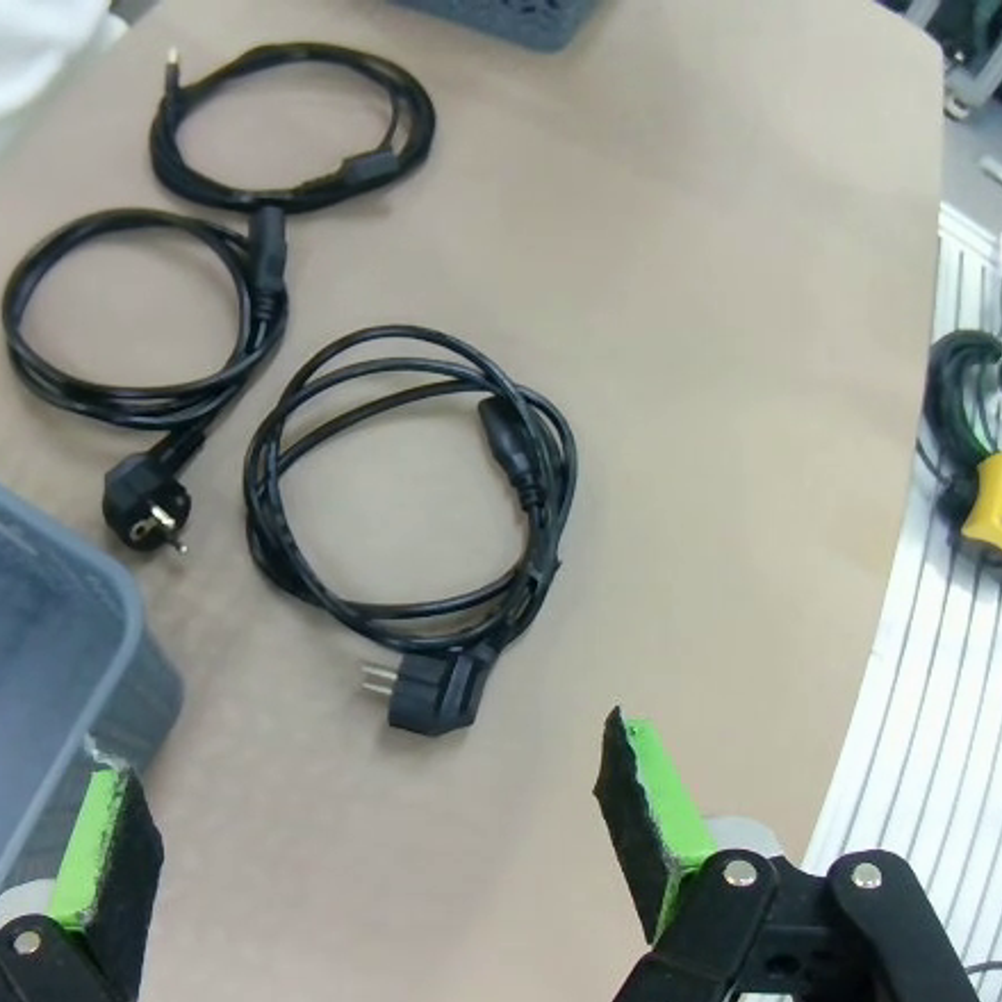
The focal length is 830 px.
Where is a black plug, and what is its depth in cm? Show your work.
Location: (431, 693)
Edge pixels: (428, 654), (439, 735)
Apparent size = √((439 − 428)² + (735 − 654)²) = 82 px
True size ≈ 3.4 cm
Depth = focal length × true size / apparent size = 830 × 3.4 / 82 = 34.4 cm
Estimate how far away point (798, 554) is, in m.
0.398
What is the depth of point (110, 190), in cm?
44.9
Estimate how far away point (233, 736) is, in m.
0.359
